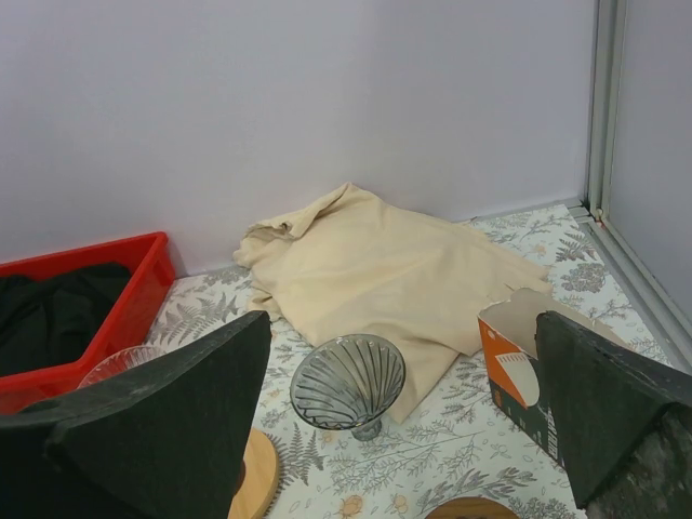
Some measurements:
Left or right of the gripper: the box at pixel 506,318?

right

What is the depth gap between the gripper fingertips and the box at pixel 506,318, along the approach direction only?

14.6 cm

